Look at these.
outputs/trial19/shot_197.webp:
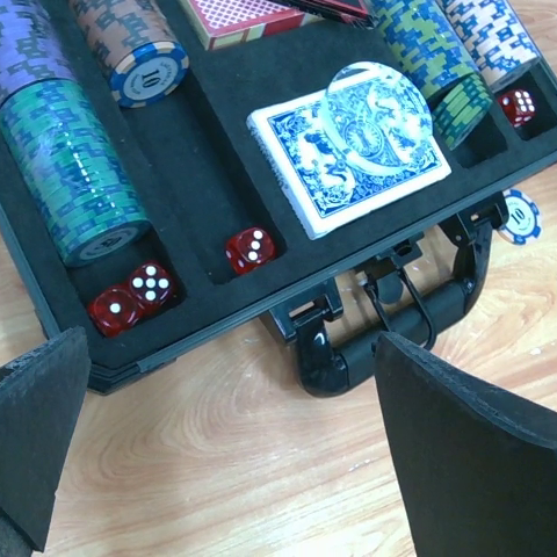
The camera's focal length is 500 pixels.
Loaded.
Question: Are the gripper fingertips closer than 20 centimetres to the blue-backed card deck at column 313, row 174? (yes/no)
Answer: yes

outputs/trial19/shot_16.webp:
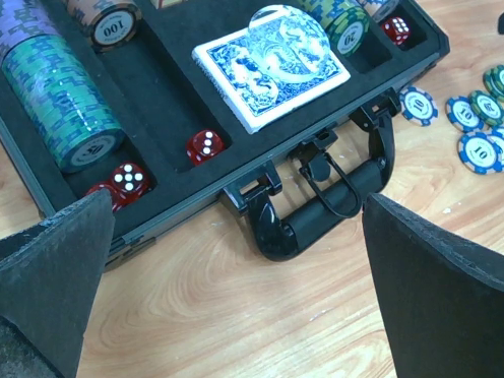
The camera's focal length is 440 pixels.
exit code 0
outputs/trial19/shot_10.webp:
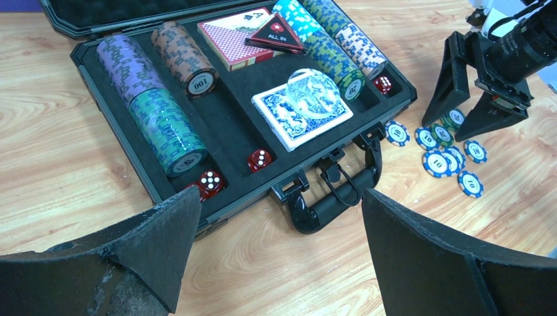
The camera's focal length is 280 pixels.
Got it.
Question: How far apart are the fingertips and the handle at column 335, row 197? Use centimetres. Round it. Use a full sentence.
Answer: Measured from the fingertips, the handle at column 335, row 197 is 16 centimetres away.

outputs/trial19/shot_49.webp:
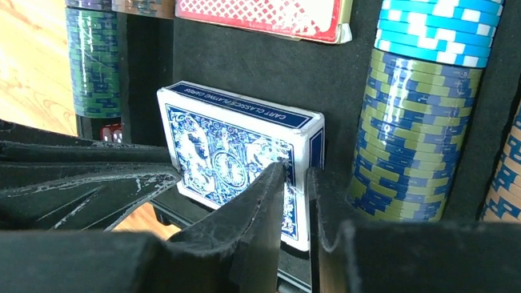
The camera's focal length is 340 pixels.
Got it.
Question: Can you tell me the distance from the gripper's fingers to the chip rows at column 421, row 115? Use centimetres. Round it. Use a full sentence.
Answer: The chip rows at column 421, row 115 lies roughly 6 centimetres from the fingertips.

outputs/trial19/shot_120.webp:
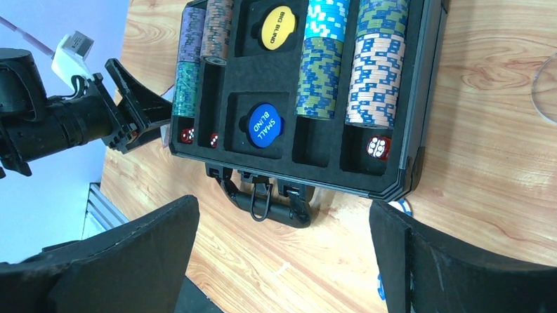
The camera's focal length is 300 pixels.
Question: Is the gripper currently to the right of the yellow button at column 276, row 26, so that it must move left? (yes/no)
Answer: yes

